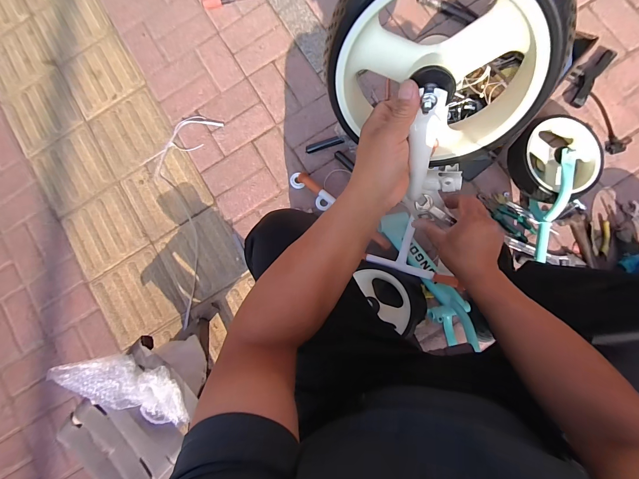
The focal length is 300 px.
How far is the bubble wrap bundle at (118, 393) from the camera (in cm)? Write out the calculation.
Endpoints: (48, 371), (190, 418)
Real size ≈ 30.5 cm
Size in the image = √((190 − 48)² + (418 − 371)²) = 150 px
Distance from the camera = focal length × real size ÷ size in the image = 300 × 30.5 ÷ 150 = 61.0 cm
